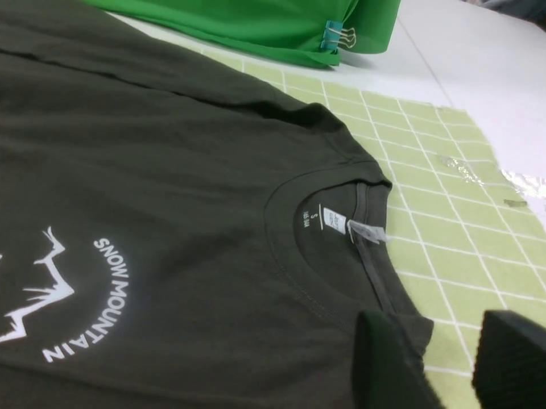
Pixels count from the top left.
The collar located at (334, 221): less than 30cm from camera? no
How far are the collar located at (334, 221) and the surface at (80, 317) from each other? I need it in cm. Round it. approx. 21cm
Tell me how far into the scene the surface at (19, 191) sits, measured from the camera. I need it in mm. approx. 324mm
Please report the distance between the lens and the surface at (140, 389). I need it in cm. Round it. approx. 24cm
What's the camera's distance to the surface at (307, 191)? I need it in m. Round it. approx. 0.42m
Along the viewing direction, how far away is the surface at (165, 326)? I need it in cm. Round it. approx. 28cm
